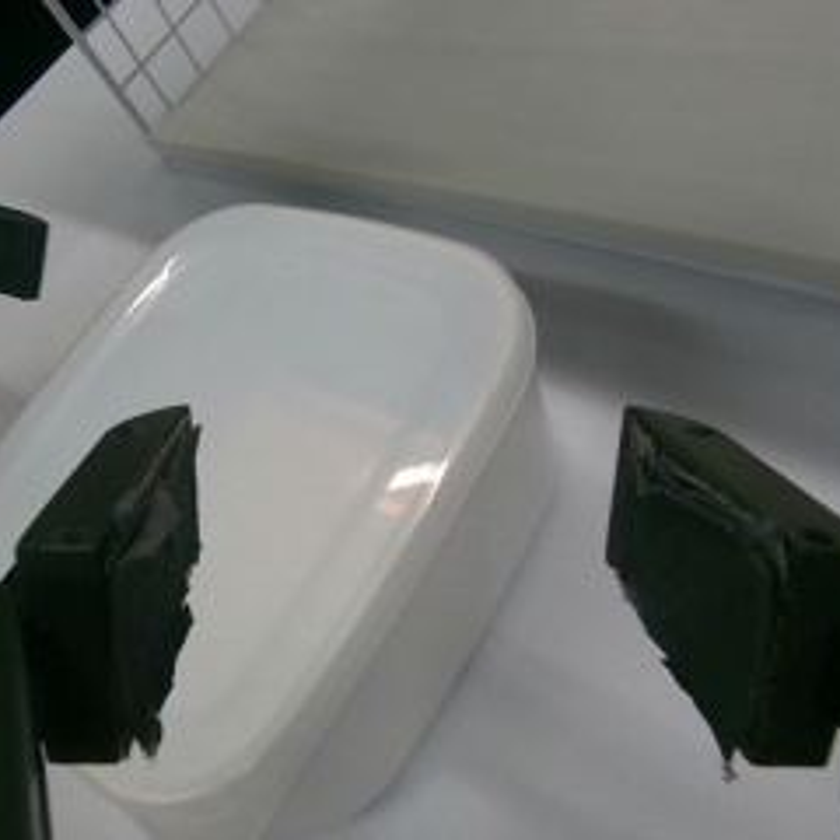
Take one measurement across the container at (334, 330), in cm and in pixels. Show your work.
True size ≈ 12.1 cm
Edges: (67, 359), (467, 655)
Apparent size = √((467 - 67)² + (655 - 359)²) = 498 px
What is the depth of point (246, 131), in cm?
31.2
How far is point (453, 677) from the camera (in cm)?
17.4
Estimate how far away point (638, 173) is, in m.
0.215
